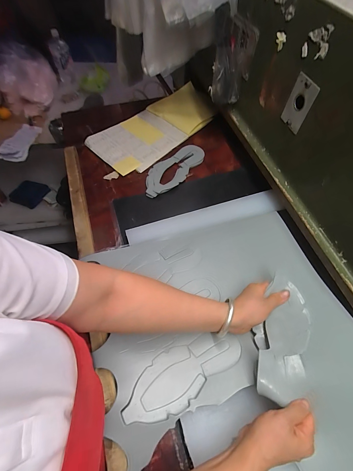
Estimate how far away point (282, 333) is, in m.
0.370
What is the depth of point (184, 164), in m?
0.679
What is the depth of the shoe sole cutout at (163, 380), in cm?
38.3
